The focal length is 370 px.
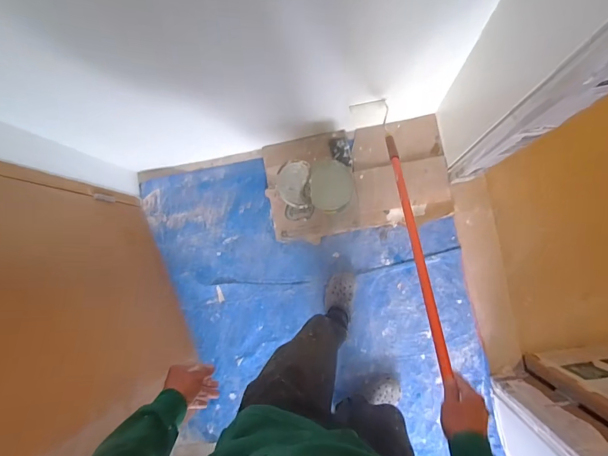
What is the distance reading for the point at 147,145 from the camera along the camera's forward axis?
143.3cm

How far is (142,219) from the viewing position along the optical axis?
1.448 metres

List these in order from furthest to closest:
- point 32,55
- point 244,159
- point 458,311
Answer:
point 244,159 → point 458,311 → point 32,55

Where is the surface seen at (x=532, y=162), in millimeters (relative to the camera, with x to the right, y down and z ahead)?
(903, -260, 1450)

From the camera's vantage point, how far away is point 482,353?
50.21 inches

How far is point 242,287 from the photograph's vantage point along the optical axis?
55.24 inches

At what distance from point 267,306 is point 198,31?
0.970m

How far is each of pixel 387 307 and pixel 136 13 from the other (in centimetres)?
125.9

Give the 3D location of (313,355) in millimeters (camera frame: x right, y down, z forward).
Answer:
(20, 273, 785)

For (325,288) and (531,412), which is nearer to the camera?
(531,412)

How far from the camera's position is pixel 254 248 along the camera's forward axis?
1.426 m

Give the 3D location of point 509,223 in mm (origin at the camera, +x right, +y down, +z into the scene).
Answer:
(852, -17, 1519)

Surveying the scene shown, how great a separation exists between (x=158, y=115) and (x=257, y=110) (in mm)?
378

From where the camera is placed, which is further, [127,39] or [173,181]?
[173,181]

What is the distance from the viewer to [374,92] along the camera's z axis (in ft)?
3.714

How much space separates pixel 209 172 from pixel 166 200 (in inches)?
8.11

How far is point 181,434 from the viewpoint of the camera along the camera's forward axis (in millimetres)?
1348

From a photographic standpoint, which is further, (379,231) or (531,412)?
(379,231)

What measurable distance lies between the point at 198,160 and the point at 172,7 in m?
0.568

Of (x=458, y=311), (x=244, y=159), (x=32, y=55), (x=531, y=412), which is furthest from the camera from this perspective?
(x=244, y=159)

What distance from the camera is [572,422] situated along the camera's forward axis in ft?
2.936

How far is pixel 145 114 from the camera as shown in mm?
1359

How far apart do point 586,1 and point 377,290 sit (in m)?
0.970
